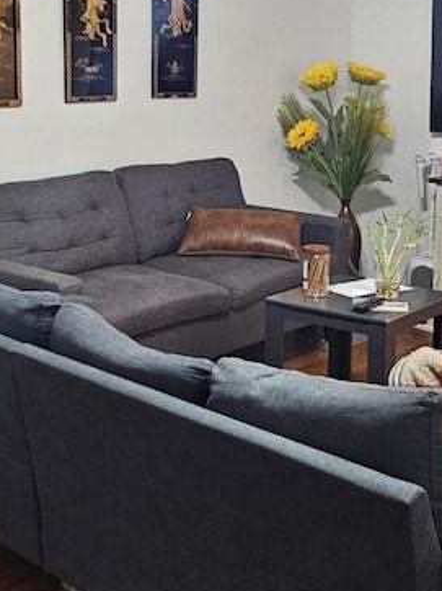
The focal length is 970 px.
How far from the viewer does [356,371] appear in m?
4.55

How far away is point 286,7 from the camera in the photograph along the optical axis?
548 centimetres

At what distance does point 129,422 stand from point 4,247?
2009mm

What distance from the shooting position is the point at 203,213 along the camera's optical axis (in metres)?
4.77

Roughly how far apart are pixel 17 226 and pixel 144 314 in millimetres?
715

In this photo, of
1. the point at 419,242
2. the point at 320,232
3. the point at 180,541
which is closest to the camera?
the point at 180,541

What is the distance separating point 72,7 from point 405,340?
8.02ft

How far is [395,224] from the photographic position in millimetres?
5900

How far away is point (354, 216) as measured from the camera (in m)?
5.86

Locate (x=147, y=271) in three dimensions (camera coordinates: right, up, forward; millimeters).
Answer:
(-326, 109, 4322)

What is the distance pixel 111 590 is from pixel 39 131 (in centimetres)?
249

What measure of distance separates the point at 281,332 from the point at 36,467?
4.87 ft

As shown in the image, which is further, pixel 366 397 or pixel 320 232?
pixel 320 232

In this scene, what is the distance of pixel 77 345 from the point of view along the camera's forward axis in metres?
2.44

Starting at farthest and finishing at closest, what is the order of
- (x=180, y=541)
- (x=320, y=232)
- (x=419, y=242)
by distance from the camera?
(x=419, y=242) > (x=320, y=232) > (x=180, y=541)

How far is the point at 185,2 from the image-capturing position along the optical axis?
4869 millimetres

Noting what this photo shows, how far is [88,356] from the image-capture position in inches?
94.7

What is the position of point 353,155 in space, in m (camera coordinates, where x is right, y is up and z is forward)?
(0.74, 0.79, 5.40)

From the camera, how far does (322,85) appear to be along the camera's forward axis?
5.43 m

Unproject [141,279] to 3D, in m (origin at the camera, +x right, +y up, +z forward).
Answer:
(-0.34, 0.07, 4.14)

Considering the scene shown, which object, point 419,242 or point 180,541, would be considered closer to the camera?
point 180,541

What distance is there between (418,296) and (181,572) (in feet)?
6.61

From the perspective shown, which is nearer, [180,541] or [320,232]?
[180,541]
